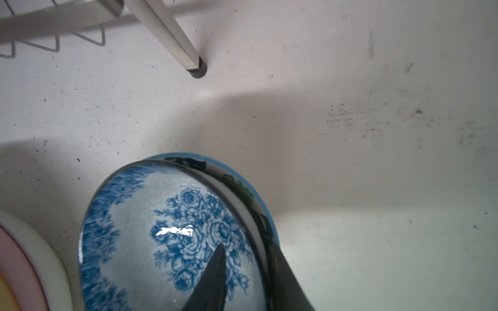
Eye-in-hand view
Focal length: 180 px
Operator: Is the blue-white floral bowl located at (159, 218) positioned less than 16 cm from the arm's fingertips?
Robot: yep
